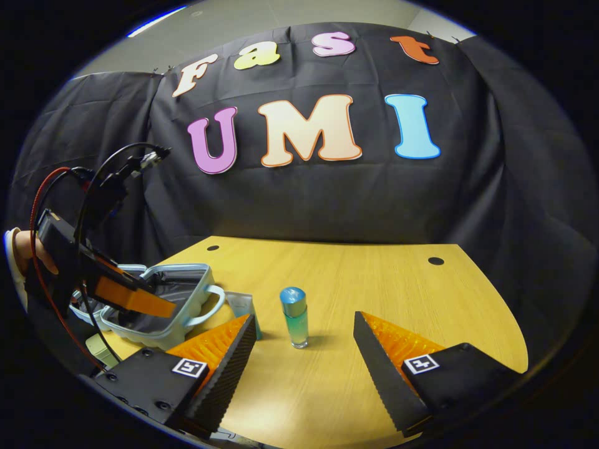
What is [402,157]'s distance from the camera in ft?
2.038

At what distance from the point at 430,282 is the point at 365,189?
0.421m

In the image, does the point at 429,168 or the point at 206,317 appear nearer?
the point at 206,317

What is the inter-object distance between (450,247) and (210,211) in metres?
1.076

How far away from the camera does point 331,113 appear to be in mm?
646

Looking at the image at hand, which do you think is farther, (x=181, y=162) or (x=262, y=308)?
(x=181, y=162)

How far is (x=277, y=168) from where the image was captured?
2.437 ft

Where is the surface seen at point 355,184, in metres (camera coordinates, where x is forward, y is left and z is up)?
(0.693, -0.203, 0.163)

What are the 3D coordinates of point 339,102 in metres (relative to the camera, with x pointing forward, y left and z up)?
(0.627, -0.148, 0.533)

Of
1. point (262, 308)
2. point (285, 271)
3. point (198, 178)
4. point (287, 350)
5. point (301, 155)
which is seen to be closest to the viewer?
point (287, 350)

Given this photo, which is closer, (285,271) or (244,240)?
(285,271)

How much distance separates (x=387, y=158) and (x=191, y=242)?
107.3 centimetres

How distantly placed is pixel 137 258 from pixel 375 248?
129.7 centimetres

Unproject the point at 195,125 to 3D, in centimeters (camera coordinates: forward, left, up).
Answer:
(77.4, 50.8, 55.4)

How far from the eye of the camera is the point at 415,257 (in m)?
0.598

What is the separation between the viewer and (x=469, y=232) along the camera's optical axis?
24.55 inches

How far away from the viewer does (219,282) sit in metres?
0.549

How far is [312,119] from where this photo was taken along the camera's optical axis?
2.188 feet

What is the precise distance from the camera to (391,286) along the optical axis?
18.32 inches

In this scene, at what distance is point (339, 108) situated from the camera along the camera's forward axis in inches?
24.94

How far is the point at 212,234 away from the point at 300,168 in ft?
1.932

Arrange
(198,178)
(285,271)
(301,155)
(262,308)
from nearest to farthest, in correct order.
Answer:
1. (262,308)
2. (285,271)
3. (301,155)
4. (198,178)

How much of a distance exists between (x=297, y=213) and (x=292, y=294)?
539 millimetres
